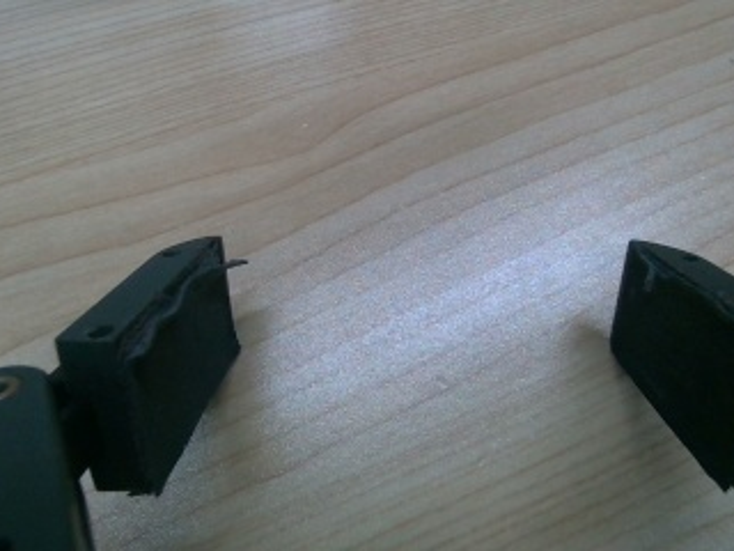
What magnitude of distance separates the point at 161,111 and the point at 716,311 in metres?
0.13

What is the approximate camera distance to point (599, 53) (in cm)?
13.6

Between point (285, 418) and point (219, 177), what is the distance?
2.37 inches

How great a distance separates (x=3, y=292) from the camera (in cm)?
11.2

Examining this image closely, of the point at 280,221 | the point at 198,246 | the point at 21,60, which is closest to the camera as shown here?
the point at 198,246

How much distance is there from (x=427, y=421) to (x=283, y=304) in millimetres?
39

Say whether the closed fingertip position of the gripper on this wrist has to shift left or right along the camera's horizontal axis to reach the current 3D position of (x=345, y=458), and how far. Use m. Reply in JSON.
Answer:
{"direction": "left", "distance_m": 0.020}

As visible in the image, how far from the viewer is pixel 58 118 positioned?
0.13 meters

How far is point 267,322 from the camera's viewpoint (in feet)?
0.35

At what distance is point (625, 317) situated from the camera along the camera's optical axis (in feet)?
0.29

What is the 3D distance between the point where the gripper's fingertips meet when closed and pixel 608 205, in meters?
0.05

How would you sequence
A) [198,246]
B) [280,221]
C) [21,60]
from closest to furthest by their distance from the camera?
[198,246]
[280,221]
[21,60]

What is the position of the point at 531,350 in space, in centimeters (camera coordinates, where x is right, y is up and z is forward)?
(3.4, -1.6, 10.3)

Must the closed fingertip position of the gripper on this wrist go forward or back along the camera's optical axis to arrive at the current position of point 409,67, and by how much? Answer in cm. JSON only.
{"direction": "forward", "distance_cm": 2.5}

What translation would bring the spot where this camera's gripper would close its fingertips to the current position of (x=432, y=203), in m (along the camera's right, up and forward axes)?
(0.000, 0.019, 0.007)

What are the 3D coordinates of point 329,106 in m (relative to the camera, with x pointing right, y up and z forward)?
(-0.010, 0.044, 0.130)

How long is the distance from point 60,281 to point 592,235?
0.394ft

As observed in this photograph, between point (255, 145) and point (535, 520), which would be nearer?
point (535, 520)

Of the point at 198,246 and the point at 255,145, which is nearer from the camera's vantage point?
the point at 198,246

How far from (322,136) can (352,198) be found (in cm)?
2.0

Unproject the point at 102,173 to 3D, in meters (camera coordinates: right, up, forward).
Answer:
(-0.064, 0.025, 0.124)

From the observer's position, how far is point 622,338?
0.10 metres

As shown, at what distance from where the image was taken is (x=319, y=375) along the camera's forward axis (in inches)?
4.02

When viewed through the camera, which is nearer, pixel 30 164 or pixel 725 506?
pixel 725 506

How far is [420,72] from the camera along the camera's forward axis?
0.442 feet

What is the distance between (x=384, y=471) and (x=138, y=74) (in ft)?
0.39

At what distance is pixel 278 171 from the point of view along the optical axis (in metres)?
0.12
